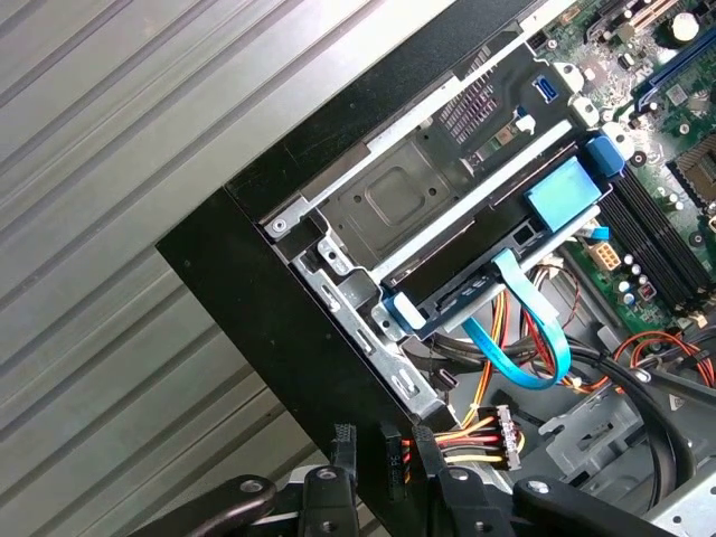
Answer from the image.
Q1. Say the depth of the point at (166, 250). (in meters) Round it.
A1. 0.17 meters

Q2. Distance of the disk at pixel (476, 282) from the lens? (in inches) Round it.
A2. 7 inches

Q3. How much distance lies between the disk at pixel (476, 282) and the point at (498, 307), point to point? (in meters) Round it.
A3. 0.09 meters

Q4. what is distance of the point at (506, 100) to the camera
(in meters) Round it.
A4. 0.22 meters

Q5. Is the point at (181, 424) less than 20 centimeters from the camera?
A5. no

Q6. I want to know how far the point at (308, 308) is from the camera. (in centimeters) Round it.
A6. 17 centimeters

